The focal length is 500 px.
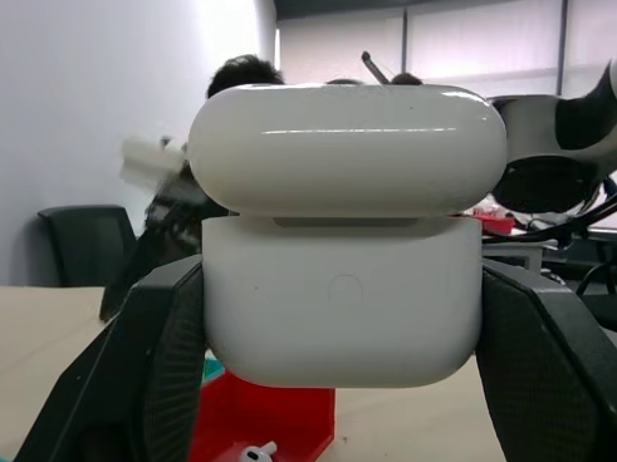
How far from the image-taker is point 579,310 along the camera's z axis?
0.073 meters

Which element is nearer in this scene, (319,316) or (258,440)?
(319,316)

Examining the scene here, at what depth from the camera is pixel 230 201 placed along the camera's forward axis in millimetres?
83

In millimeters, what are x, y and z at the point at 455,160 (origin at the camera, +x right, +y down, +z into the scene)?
(23, -11, 77)

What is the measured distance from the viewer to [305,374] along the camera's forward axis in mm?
86

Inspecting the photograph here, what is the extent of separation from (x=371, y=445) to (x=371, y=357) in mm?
276

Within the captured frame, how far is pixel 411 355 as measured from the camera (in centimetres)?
8.3

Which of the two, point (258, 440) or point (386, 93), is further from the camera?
point (258, 440)

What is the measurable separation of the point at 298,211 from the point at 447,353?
0.035 metres

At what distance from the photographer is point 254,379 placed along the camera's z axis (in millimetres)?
89

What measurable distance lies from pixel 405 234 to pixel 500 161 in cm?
1.9

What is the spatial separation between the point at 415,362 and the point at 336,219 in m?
0.028

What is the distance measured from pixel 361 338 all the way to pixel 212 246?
0.031m

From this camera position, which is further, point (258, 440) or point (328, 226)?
point (258, 440)

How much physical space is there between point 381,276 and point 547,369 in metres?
0.029

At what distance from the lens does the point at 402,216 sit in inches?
3.26

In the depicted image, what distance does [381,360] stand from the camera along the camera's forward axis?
0.084 metres

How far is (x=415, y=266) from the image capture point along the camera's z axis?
8.4cm

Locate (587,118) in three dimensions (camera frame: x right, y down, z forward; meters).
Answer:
(0.187, -0.075, 0.331)

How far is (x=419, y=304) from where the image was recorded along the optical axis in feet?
0.275

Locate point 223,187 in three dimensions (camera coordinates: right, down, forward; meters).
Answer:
(-0.014, -0.007, 0.081)
